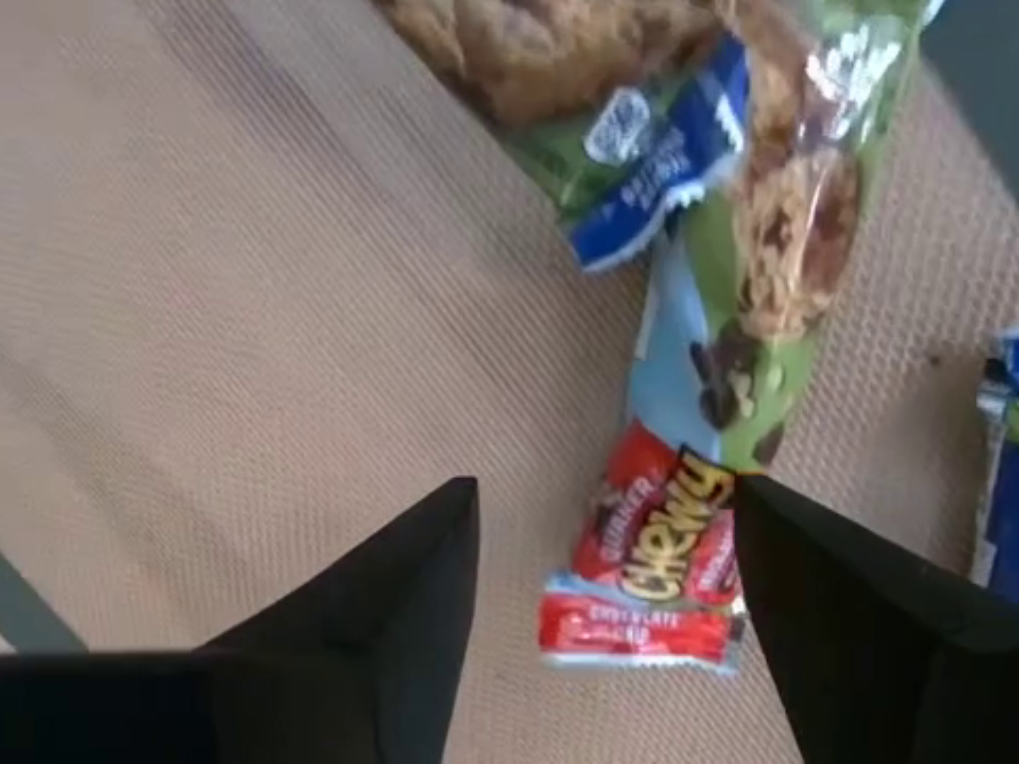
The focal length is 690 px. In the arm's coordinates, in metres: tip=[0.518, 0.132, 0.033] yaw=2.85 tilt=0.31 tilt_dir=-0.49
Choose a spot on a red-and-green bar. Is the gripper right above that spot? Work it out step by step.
Red-and-green bar: at (669, 563)
Spot straight below the gripper: (626, 465)
Error right in the image ≈ 0.010 m
Error up in the image ≈ -0.018 m
Image right, in the arm's axes = (cos(yaw), sin(yaw)) = (cos(2.85), sin(2.85)) = (-0.958, 0.287)
Image up, in the arm's axes = (-sin(yaw), cos(yaw)) = (-0.287, -0.958)
Move = error right × image right + error up × image up = 0.010 × (-0.958, 0.287) + (-0.018) × (-0.287, -0.958) = (-0.004, 0.020) m
Target = tip + move = (0.518, 0.132) + (-0.004, 0.020) = (0.514, 0.152) m
Length of the move = √((-0.004)² + 0.020²) = 0.02040 m
Lined up (within 0.02 m)? 0.02040 ≥ 0.02, so no
